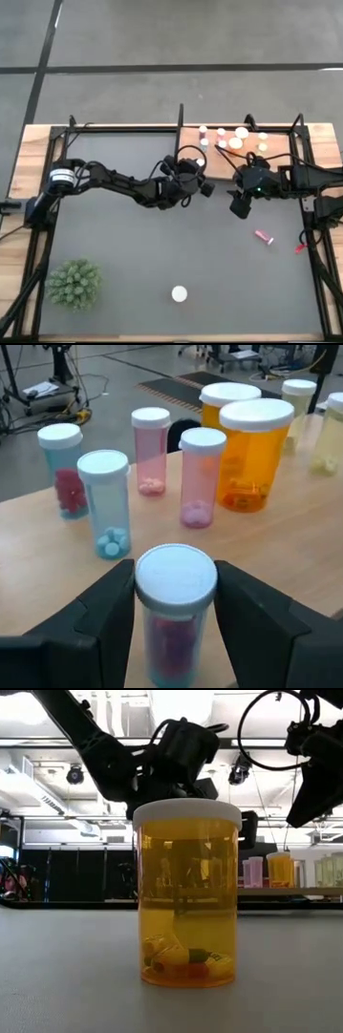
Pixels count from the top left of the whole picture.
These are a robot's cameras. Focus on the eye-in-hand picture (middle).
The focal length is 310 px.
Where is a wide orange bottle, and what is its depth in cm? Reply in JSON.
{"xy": [252, 453], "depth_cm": 19.6}
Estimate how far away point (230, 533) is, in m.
0.21
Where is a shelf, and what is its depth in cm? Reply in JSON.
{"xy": [30, 569], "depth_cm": 18.6}
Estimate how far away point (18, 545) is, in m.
0.20
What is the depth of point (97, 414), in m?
2.57
